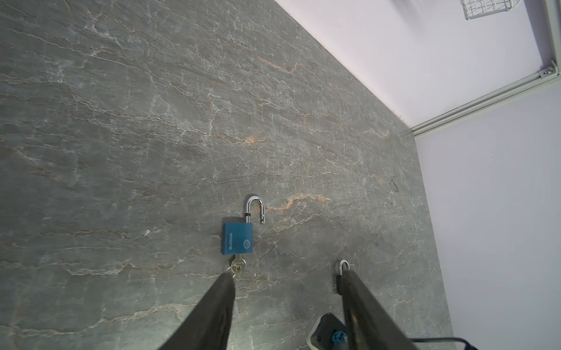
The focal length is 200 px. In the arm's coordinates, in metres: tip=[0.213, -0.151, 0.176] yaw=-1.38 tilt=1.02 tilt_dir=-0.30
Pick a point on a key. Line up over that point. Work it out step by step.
Key: pixel (237, 266)
Where the gripper would land: (188, 271)
Offset right in the picture ≈ 0.053 m
Offset up in the picture ≈ 0.003 m
Picture right, in the arm's axes = (cos(yaw), sin(yaw)) = (cos(-1.38), sin(-1.38)) = (0.190, -0.982)
Picture up, in the arm's axes = (-sin(yaw), cos(yaw)) = (0.982, 0.190)
Move = offset right * picture right + offset up * picture up = 0.053 * (0.190, -0.982) + 0.003 * (0.982, 0.190) = (0.013, -0.051) m
New position = tip + move = (0.213, -0.151) + (0.013, -0.051) = (0.226, -0.202) m
Distance to move = sqrt(0.013^2 + (-0.051)^2) = 0.053 m
Lined up to begin with (within 0.02 m)? 0.053 >= 0.02, so no
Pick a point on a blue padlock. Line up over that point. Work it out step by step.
Blue padlock: pixel (237, 239)
Where the gripper would land: (188, 271)
Offset right in the picture ≈ 0.047 m
Offset up in the picture ≈ 0.032 m
Picture right, in the arm's axes = (cos(yaw), sin(yaw)) = (cos(-1.38), sin(-1.38)) = (0.190, -0.982)
Picture up, in the arm's axes = (-sin(yaw), cos(yaw)) = (0.982, 0.190)
Move = offset right * picture right + offset up * picture up = 0.047 * (0.190, -0.982) + 0.032 * (0.982, 0.190) = (0.040, -0.040) m
New position = tip + move = (0.213, -0.151) + (0.040, -0.040) = (0.253, -0.191) m
Distance to move = sqrt(0.040^2 + (-0.040)^2) = 0.057 m
Lined up to begin with (within 0.02 m)? 0.057 >= 0.02, so no
